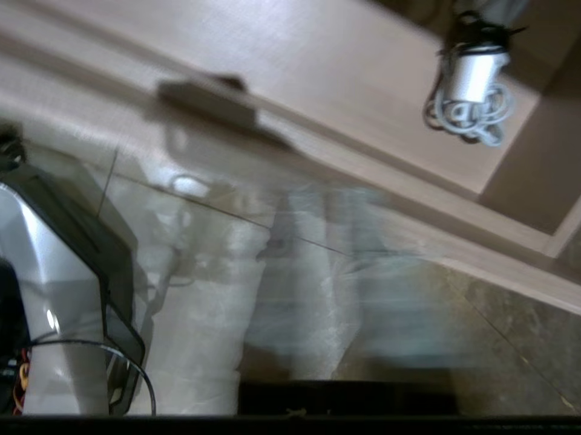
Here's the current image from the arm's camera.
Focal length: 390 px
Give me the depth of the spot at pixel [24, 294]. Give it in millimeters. Roughly 454 millimeters
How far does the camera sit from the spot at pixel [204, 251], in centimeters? Roughly 73.7 centimeters
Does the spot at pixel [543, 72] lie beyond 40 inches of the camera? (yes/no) No
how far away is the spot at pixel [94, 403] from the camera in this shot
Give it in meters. Roughly 0.543 meters
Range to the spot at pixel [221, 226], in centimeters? Roughly 72.3 centimeters
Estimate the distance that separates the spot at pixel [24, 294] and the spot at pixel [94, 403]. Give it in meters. Roughly 0.198 meters
